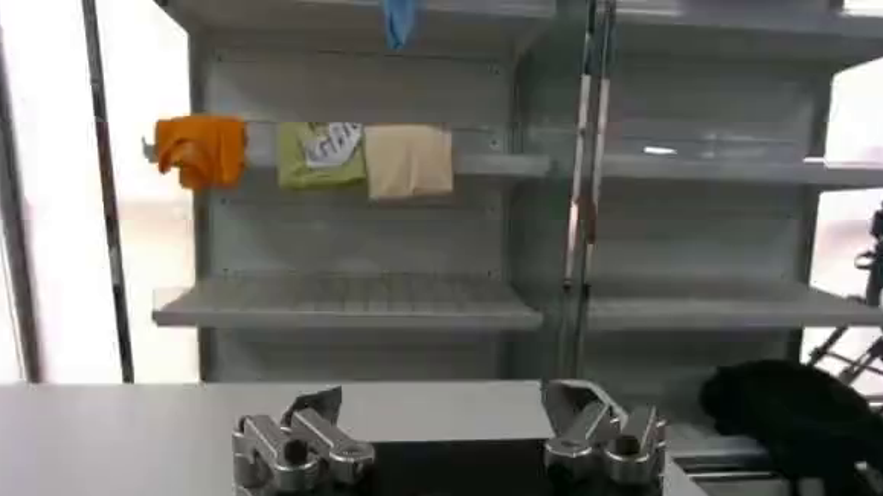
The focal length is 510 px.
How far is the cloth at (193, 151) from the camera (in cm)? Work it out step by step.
Physical span ≈ 18.5 cm
Opposite edges: (156, 151), (244, 151)
Apparent span = 244 - 156 = 88 px
Depth = focal length × physical span / apparent span = 510 × 18.5 / 88 = 107.2 cm
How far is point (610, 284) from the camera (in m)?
1.54
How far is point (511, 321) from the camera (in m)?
1.21
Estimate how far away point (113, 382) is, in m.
1.80
